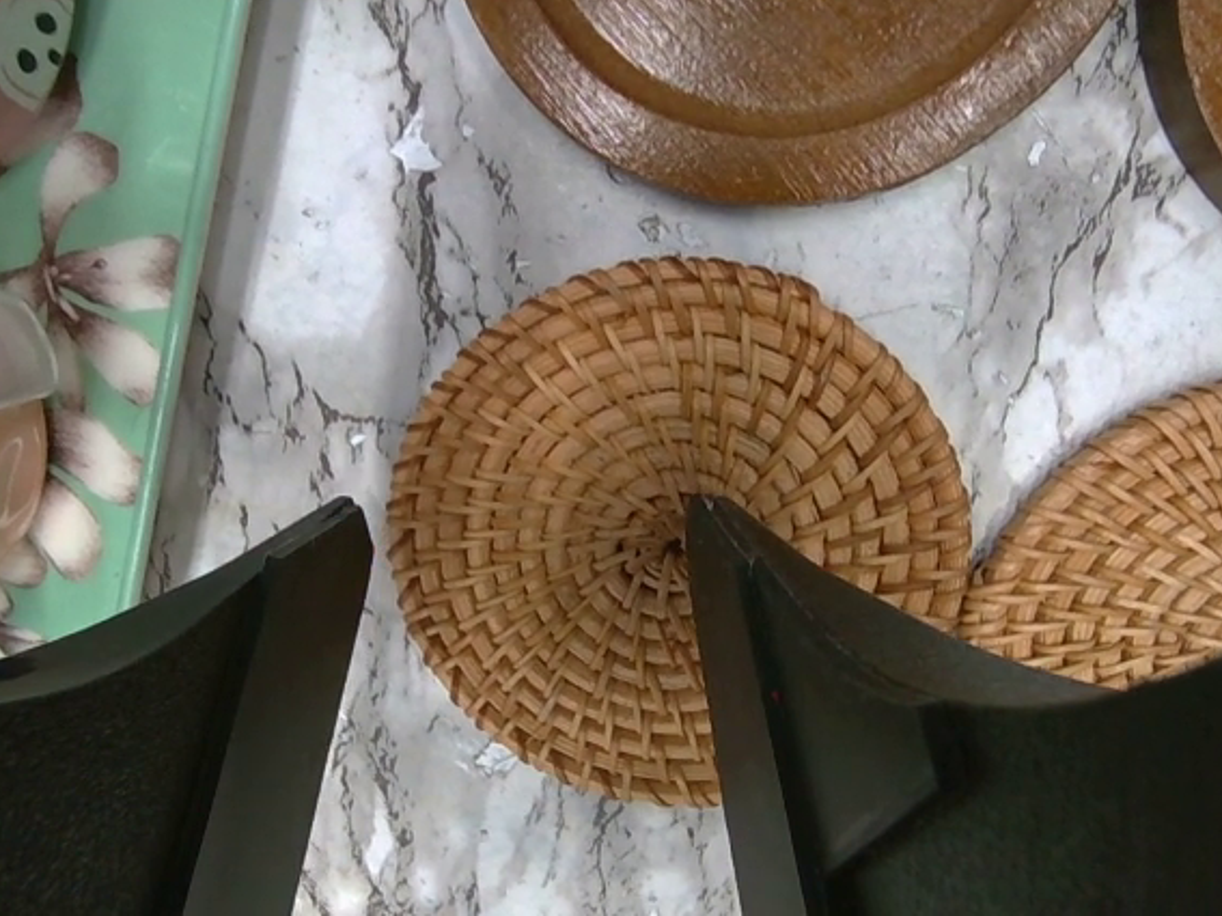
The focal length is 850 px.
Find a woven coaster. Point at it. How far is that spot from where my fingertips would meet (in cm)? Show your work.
Where the fingertips would meet: pixel (525, 515), depth ≈ 14.9 cm
Woven coaster: pixel (647, 386), depth ≈ 15.2 cm
Ahead = object depth - fingertip depth = 15.2 - 14.9 = 0.3 cm
Right of the fingertips ≈ 2.2 cm
Down from the fingertips ≈ -2.3 cm
Straight-line distance = √(ahead² + right² + down²) = √(0.3² + 2.2² + (-2.3)²) = 3.2 cm
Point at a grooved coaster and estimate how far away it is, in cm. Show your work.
Pixel: (746, 42)
Edge pixels: (488, 42), (1087, 42)
Size in the image = 1087 - 488 = 599 px
Actual size ≈ 9.2 cm
Depth = focal length · actual size / size in the image = 850 · 9.2 / 599 = 13.1 cm
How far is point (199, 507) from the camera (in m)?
0.174
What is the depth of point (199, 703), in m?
0.080
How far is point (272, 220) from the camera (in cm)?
15.9
